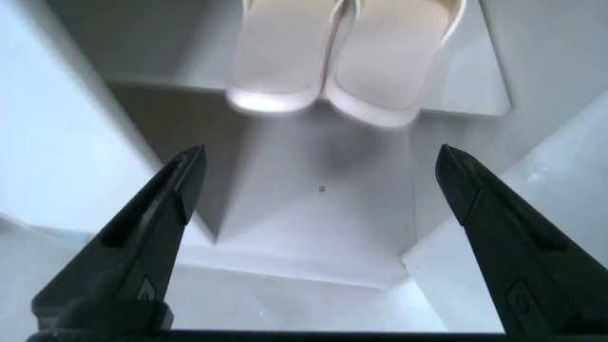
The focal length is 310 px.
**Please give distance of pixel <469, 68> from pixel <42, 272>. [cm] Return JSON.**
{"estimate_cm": 70.1}

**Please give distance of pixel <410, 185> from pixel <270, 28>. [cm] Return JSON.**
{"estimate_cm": 29.8}

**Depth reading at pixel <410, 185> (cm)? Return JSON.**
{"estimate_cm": 44.7}

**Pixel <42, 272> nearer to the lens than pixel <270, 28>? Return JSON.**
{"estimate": false}

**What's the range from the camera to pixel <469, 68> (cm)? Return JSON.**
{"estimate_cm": 25.9}

